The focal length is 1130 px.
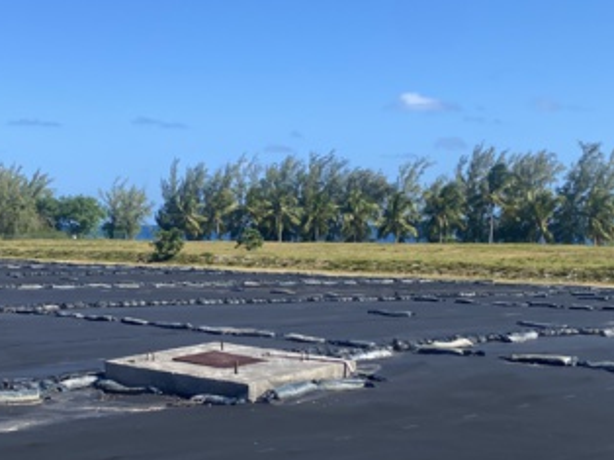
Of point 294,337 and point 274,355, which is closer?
point 274,355

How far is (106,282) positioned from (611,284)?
14865 mm

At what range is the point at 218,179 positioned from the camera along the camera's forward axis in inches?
2901

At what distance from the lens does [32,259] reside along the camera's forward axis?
144 ft

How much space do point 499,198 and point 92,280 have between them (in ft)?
119

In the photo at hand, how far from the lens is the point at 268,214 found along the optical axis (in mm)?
70049

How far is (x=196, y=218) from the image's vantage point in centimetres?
7254

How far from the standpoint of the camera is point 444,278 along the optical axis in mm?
36537

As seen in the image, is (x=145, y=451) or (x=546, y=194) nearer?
(x=145, y=451)

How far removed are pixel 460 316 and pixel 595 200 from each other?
41.5 meters

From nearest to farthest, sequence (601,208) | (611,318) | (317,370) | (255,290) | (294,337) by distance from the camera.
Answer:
(317,370), (294,337), (611,318), (255,290), (601,208)

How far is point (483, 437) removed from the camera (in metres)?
10.6

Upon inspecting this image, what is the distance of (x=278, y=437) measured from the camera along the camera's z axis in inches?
403

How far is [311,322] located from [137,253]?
28269mm

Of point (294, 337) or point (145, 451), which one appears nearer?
point (145, 451)

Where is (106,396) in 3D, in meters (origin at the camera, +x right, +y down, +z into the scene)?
(-2.24, 1.86, 12.37)

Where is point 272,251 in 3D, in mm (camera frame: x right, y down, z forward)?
(-1561, 980, 50587)

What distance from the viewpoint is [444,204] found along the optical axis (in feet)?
215

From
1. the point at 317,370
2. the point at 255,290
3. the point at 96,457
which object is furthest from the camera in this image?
the point at 255,290

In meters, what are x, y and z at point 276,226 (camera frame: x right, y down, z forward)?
(-1.91, -0.22, 69.69)

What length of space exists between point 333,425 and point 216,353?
3.24 metres

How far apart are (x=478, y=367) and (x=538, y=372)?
2.77 feet

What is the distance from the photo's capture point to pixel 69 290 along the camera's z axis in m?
27.9
